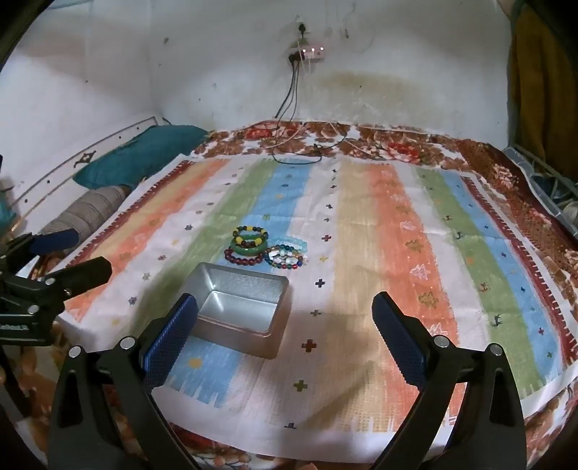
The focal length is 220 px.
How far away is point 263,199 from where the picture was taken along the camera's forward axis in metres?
0.580

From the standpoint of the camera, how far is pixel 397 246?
405 millimetres

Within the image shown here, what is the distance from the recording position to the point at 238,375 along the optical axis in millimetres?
231

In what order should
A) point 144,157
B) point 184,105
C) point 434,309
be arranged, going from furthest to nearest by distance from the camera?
point 184,105, point 144,157, point 434,309

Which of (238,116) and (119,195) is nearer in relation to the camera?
(119,195)

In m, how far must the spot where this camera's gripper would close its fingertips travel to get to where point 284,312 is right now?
0.159

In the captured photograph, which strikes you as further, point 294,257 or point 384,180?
point 384,180

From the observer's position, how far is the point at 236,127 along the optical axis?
1083 millimetres

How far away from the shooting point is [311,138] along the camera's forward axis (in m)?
0.926

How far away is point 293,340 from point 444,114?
116.6 cm

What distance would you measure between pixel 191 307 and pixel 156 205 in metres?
0.644

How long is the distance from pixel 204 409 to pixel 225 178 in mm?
664

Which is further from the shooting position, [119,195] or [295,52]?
[295,52]

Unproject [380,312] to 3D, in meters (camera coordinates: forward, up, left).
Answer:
(0.102, -0.039, -0.047)

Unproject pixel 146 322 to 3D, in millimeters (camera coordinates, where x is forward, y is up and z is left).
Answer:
(288, -140, 231)

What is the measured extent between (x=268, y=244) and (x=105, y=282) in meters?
0.345

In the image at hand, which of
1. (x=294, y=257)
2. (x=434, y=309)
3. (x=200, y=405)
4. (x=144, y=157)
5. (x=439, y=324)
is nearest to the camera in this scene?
(x=200, y=405)

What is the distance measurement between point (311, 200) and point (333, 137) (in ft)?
1.683

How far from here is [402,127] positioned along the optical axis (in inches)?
34.76

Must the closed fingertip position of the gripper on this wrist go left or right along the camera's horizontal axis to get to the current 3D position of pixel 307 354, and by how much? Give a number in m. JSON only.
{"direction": "right", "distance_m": 0.023}

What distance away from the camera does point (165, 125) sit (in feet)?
3.358

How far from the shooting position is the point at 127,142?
2.866 ft

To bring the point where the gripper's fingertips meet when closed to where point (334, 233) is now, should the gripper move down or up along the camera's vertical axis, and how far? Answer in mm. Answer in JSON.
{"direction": "up", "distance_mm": 42}

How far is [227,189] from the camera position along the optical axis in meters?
0.643

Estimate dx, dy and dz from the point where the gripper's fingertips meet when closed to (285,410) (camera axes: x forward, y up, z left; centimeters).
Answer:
(6.0, -15.4, 0.5)

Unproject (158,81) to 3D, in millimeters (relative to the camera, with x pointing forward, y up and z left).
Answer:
(946, 957, 800)

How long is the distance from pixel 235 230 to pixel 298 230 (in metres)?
0.137
